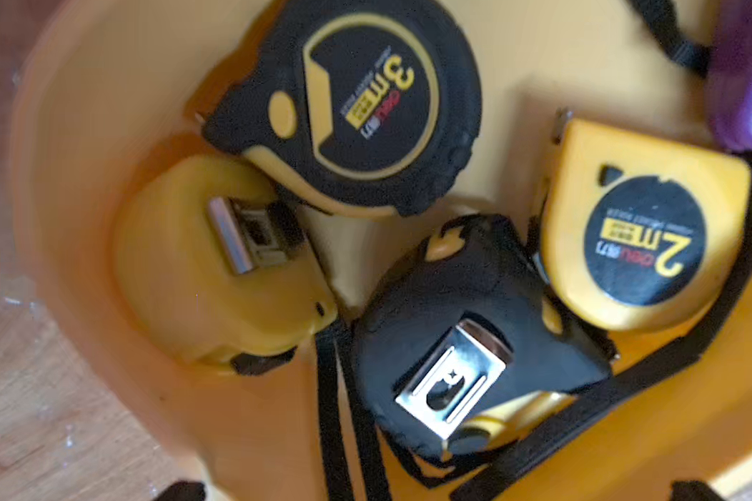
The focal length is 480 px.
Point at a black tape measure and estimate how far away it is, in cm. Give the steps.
Location: (354, 109)
Opposite edges: (267, 35), (465, 165)
Size in the image = sqrt((465 - 267)**2 + (165 - 35)**2) = 237 px
True size ~ 5.8 cm
Distance = focal length * true size / size in the image = 480 * 5.8 / 237 = 11.7 cm
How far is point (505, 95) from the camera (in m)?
0.156
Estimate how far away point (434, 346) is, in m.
0.130
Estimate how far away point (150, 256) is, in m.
0.108
